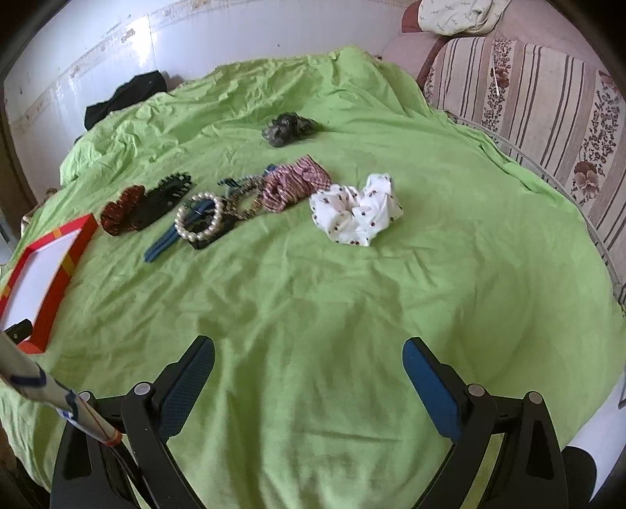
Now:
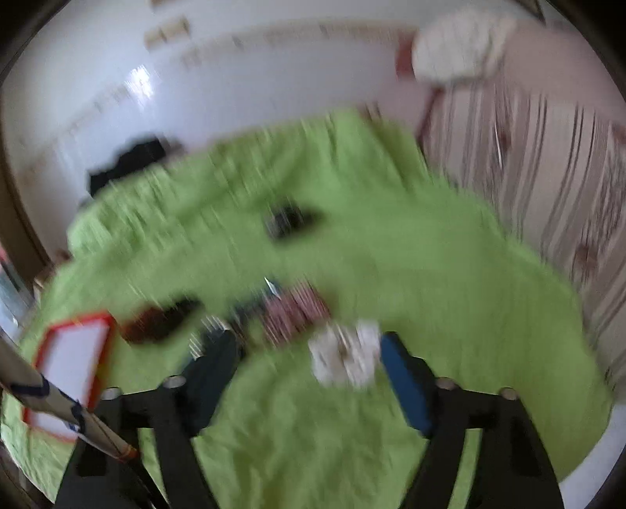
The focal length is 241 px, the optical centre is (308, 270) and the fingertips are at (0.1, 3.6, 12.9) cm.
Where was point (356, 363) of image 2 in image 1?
[366, 214]
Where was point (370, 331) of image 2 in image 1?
[382, 179]
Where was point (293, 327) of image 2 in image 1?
[290, 193]
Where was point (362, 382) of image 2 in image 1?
[373, 236]
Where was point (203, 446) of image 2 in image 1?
[162, 317]
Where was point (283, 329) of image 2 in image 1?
[280, 189]
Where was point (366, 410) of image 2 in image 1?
[379, 269]
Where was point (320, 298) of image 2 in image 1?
[321, 169]
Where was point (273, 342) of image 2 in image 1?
[267, 204]
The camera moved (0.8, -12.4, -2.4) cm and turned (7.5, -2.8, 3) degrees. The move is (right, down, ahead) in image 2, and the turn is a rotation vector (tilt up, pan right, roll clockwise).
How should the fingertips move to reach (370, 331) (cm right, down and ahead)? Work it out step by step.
Match in image 1: (382, 179)
Lens distortion: too large to triangulate
Depth ≈ 23.2 cm
Right of the camera ≈ 6.2 cm
Down from the camera ≈ 6.1 cm
Offset = (right, down, depth) − fingertips = (6.2, 6.1, 23.2) − (0.1, 3.6, 12.9) = (6.1, 2.5, 10.3) cm
Would closing now pinch that exact spot? no
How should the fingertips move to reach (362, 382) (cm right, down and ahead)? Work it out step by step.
Match in image 1: (373, 236)
Lens distortion: too large to triangulate
Depth ≈ 21.7 cm
Right of the camera ≈ 5.4 cm
Down from the camera ≈ 11.1 cm
Offset = (right, down, depth) − fingertips = (5.4, 11.1, 21.7) − (0.1, 3.6, 12.9) = (5.3, 7.5, 8.8) cm
Would closing now pinch that exact spot? no
